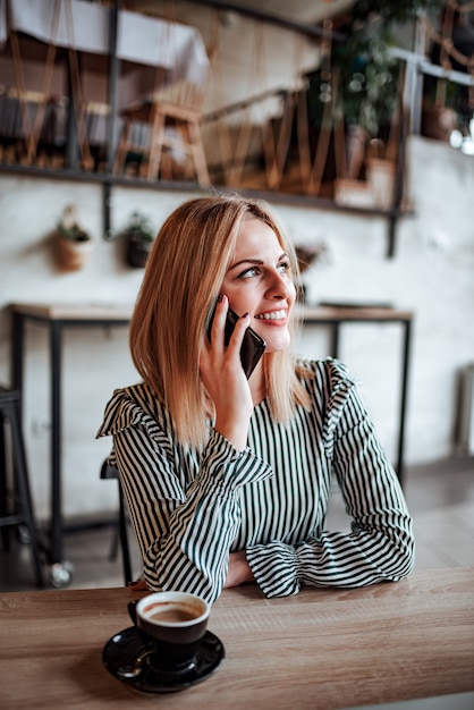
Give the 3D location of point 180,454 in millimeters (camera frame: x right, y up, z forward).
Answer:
(-104, -184, 1202)

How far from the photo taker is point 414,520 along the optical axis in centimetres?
346

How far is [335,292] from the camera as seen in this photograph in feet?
13.4

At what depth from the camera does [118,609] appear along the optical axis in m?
0.87

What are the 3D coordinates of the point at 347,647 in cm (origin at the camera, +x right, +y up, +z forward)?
(13, -35, 79)

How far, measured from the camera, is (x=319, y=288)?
4023 mm

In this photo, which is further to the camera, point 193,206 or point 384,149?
point 384,149

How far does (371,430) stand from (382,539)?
0.25 m

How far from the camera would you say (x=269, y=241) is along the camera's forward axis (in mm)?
1272

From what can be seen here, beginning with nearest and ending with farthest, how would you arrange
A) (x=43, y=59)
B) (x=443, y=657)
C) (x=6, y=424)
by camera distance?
(x=443, y=657) → (x=6, y=424) → (x=43, y=59)

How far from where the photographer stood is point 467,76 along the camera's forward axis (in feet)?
15.3

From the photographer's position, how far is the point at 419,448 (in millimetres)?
4562

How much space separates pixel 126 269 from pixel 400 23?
2.57 metres

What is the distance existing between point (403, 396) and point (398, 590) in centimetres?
275

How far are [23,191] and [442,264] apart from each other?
113 inches

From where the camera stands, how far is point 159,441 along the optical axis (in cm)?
117

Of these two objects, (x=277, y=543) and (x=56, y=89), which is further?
(x=56, y=89)

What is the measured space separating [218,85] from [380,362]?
4.76m

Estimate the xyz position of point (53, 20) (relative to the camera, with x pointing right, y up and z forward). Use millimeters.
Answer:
(-912, 1663, 3230)

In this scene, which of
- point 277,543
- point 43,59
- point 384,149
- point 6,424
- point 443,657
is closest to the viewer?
point 443,657

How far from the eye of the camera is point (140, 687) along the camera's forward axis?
0.68 meters

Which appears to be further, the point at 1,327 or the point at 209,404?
the point at 1,327

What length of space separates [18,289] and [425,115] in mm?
3073
